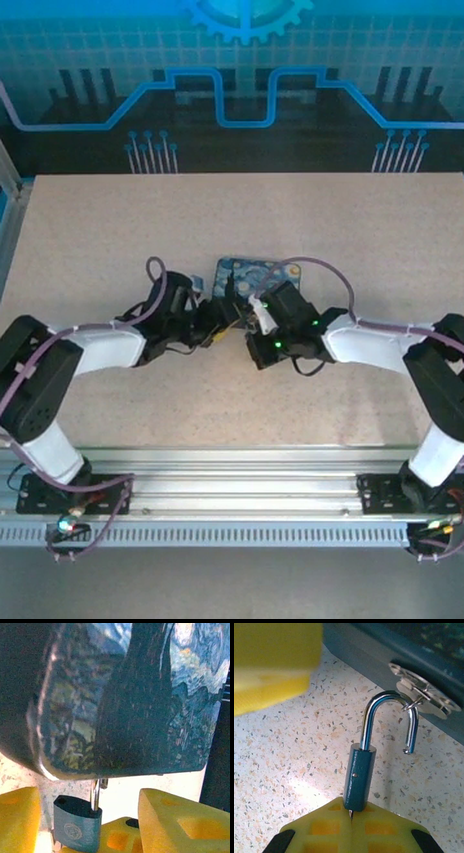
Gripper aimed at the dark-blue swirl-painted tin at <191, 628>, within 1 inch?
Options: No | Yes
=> No
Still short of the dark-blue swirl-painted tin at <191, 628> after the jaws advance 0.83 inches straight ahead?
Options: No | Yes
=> Yes
